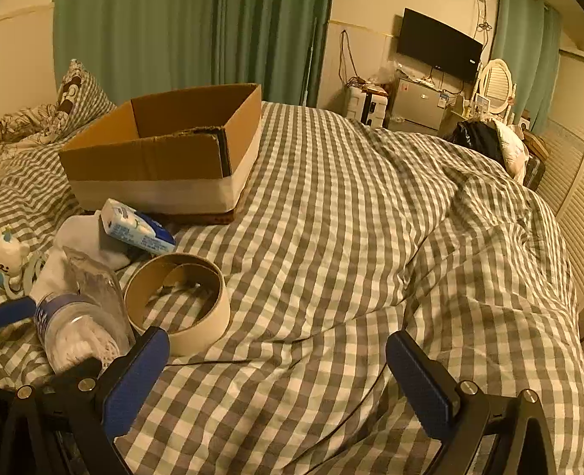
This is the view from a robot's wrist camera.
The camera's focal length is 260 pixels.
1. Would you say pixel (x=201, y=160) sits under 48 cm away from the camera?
yes
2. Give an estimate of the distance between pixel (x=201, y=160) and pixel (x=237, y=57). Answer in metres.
2.22 m
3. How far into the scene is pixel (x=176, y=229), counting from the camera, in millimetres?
266 mm
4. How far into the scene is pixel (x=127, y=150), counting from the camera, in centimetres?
20 cm
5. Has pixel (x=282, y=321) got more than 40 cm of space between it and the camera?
no
